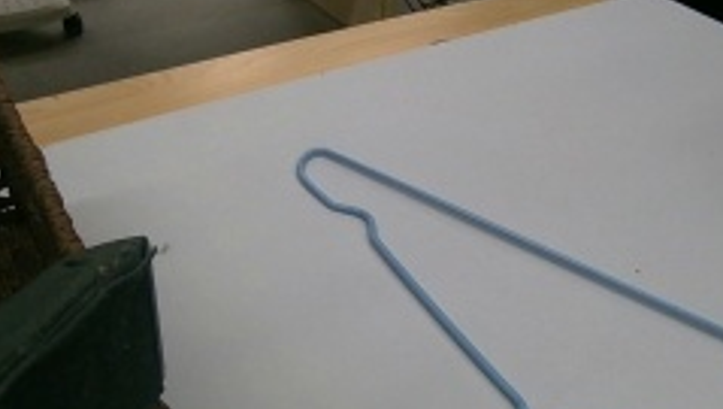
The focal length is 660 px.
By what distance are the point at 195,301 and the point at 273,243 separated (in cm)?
5.4

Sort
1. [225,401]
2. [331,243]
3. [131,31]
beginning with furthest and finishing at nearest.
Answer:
[131,31], [331,243], [225,401]

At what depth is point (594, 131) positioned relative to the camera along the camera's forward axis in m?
0.460

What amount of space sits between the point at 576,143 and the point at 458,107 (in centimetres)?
8.7

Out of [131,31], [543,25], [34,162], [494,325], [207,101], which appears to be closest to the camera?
[34,162]

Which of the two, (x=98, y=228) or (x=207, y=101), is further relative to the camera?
(x=207, y=101)

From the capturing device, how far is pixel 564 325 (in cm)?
32.0

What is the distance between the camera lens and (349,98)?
0.477 metres

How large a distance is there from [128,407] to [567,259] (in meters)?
0.310

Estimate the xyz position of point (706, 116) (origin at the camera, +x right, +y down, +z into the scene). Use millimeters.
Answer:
(258, -66, 482)

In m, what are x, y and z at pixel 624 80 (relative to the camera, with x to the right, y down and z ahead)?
(0.211, -0.099, 0.521)

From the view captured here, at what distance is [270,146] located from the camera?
42.5cm

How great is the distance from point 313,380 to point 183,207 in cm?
13.9

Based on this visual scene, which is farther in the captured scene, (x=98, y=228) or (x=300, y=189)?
(x=300, y=189)

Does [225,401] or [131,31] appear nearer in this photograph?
[225,401]

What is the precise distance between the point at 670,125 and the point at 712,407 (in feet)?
0.805

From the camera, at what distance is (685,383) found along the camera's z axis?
11.62 inches

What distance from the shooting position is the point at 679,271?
0.353 meters

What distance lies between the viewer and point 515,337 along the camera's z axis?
1.024 ft

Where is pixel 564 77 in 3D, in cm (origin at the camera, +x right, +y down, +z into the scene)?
(16.1, -10.1, 51.9)

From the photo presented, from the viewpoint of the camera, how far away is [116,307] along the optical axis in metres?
0.076

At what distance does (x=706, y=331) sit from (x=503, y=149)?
0.172 meters

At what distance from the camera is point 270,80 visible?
0.525 m
